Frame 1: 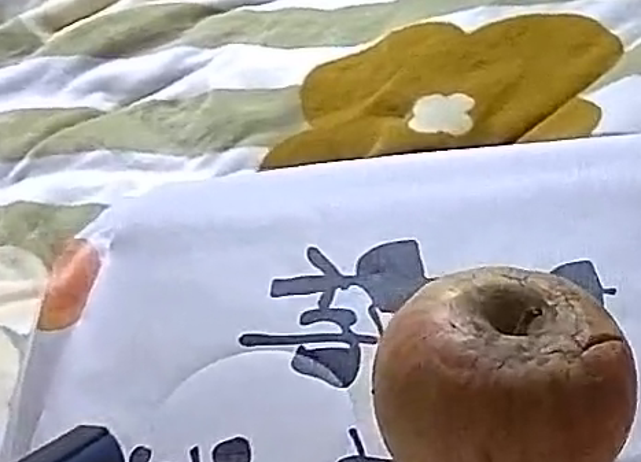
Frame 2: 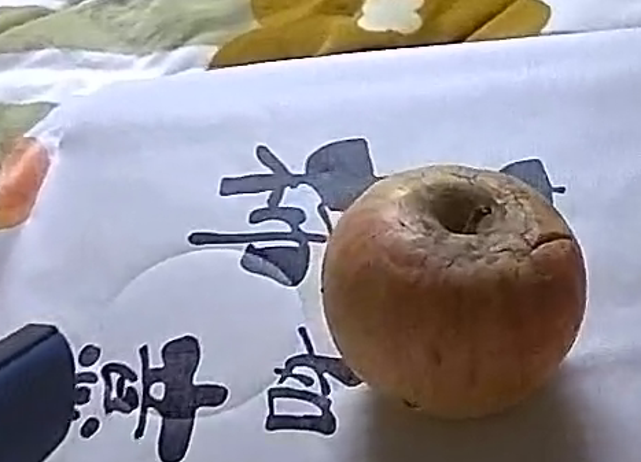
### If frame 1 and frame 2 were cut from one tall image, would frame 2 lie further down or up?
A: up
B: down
B: down

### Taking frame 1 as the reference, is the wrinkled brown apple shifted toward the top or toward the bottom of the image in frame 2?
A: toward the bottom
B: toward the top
B: toward the top

